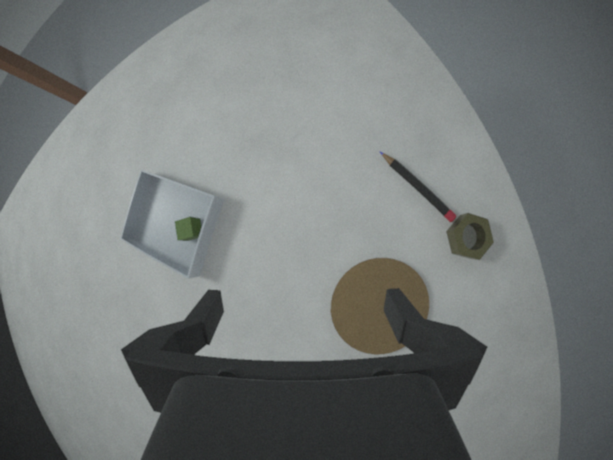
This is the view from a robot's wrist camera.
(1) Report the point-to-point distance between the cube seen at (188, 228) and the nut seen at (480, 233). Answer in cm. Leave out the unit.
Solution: 28.4
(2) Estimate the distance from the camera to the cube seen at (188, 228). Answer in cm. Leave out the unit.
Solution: 25.4
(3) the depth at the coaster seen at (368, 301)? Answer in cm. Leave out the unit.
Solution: 24.1
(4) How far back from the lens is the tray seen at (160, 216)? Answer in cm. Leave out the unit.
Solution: 28.5
